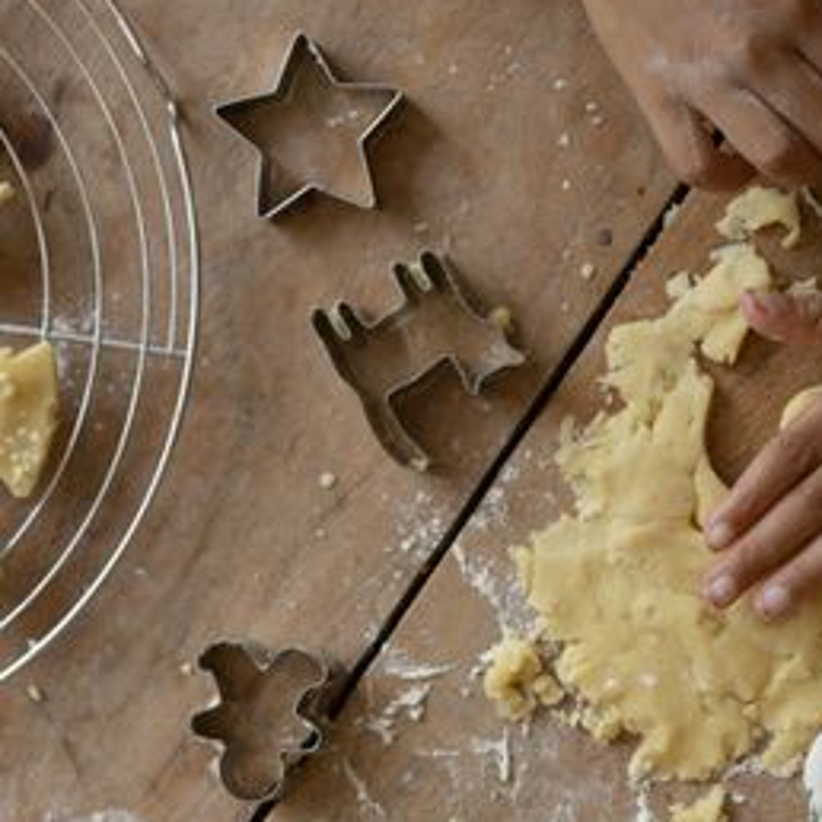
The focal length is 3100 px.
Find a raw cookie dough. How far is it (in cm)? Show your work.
Position in the image: (667, 562)
Edges: (635, 326), (724, 766)
Size in pixels = √((724 - 635)² + (766 - 326)²) = 449 px
Physical size ≈ 14.3 cm
Depth = focal length × physical size / size in pixels = 3100 × 14.3 / 449 = 98.7 cm
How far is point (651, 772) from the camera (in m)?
0.99
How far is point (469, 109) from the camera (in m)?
1.00
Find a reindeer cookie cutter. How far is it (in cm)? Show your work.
Position in the image: (415, 348)
Edges: (358, 396), (469, 301)
Size in pixels = √((469 - 358)² + (396 - 301)²) = 146 px
Physical size ≈ 4.7 cm
Depth = focal length × physical size / size in pixels = 3100 × 4.7 / 146 = 99.8 cm
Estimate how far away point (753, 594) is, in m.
0.99
